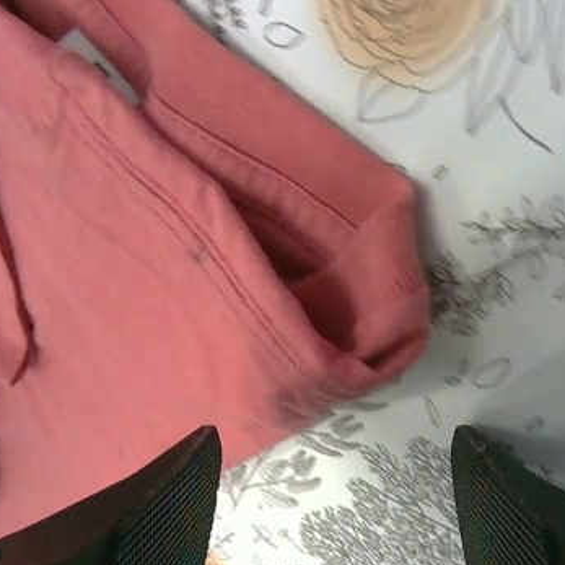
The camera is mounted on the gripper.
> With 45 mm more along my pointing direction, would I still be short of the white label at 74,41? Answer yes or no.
yes
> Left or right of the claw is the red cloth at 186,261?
left
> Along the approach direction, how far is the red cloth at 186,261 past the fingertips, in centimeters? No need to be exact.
4 cm
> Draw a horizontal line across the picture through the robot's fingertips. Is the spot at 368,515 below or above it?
below
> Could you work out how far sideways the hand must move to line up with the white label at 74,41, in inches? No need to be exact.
left by 3 in
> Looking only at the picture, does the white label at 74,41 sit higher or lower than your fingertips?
higher
